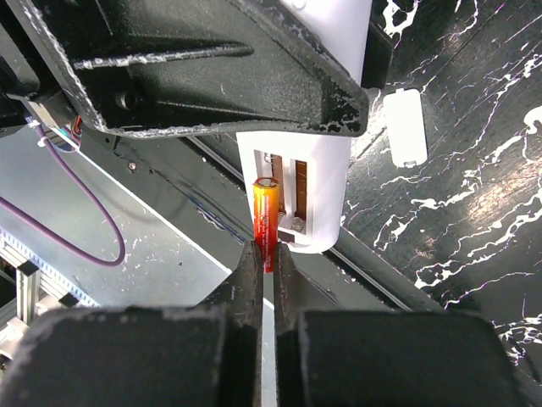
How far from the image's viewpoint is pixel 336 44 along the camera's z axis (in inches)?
3.34

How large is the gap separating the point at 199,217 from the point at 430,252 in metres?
0.264

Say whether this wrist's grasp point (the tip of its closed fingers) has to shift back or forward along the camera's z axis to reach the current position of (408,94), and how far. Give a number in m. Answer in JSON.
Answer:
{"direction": "forward", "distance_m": 0.107}

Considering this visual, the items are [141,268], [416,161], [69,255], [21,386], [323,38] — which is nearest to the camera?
[21,386]

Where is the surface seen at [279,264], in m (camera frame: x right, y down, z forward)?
(0.002, 0.020, 0.113)

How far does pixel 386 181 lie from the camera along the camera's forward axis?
0.301 m

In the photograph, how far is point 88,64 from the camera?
8.8 cm

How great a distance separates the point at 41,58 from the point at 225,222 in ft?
1.034

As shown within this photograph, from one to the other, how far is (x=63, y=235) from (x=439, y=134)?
598 mm

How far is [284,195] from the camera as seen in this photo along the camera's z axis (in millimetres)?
141

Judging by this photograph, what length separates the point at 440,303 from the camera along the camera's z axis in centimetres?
34.4

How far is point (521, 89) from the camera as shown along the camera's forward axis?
229 mm

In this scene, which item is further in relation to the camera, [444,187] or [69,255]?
[69,255]

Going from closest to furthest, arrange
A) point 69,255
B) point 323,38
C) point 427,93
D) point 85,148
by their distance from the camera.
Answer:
point 323,38 → point 427,93 → point 85,148 → point 69,255

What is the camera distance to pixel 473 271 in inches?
12.25

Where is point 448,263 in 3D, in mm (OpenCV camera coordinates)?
(168, 54, 318)

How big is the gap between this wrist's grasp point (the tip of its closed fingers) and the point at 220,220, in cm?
26.3

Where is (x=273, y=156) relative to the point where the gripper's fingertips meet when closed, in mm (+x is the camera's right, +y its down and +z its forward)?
(2, -39, -22)

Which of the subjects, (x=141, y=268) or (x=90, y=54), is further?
(x=141, y=268)

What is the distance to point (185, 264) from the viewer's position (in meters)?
0.475

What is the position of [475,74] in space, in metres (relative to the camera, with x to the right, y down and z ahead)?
(0.144, -0.095, 0.235)

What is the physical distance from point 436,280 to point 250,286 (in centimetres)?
29.7

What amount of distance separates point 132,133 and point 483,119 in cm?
25.0

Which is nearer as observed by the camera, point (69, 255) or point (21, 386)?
point (21, 386)

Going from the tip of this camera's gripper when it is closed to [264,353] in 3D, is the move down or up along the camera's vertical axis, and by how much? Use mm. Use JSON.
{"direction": "down", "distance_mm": 20}

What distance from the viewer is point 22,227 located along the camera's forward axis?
624mm

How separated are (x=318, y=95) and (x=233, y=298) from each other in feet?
0.185
